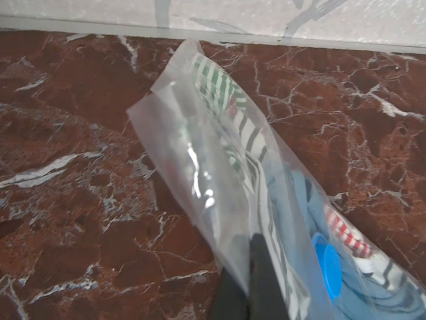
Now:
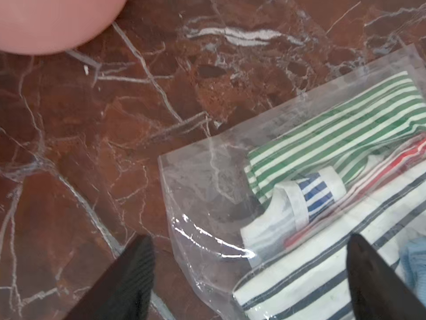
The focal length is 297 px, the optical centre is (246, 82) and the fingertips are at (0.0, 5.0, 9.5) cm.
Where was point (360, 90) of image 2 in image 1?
[165, 170]
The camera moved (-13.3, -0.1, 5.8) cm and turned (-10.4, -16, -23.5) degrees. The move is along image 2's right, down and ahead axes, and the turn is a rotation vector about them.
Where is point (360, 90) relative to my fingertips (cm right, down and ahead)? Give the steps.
Match in image 1: (165, 170)
Lens distortion: small
Corrected for the turn = (165, 170) rotated by (10.4, 16, 23.5) degrees = (233, 92)
Disparity in x = 233 - 360 = -127 px
Pixels from centre = 233 - 246 = -13 px
Depth = (focal length * move right - pixels from centre * move ahead) / disparity = (297 * (-13.3) - (-13) * 5.8) / (-127) = (-3950.1 - (-75.4)) / (-127) = -3874.7 / (-127) = 30.5 cm
Right of the camera = (x - centre x) * depth / focal length = (360 - 246) * 30.5 / 297 = 11.7 cm
Down from the camera = (y - centre y) * depth / focal length = (90 - 82) * 30.5 / 297 = 0.8 cm
From the fingertips = (right, down, depth) - fingertips = (11.7, 0.8, 30.5) - (0.0, 5.0, 9.5) = (11.7, -4.2, 21.0) cm
Would closing now pinch that exact spot? no
